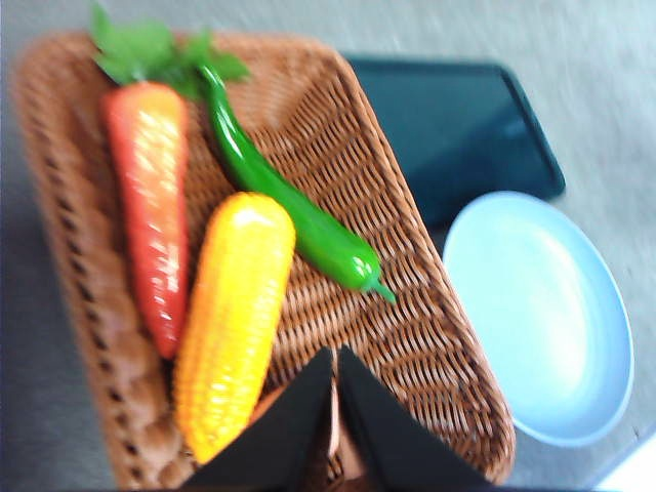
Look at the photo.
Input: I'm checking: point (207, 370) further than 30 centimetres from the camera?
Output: No.
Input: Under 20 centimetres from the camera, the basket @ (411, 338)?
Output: No.
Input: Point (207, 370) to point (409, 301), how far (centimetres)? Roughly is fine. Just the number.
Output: 14
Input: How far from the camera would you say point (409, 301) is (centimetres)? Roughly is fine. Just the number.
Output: 30
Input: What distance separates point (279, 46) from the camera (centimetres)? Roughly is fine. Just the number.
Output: 30
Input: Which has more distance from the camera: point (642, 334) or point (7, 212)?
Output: point (642, 334)
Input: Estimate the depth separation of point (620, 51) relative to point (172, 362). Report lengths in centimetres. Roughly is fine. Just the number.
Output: 43
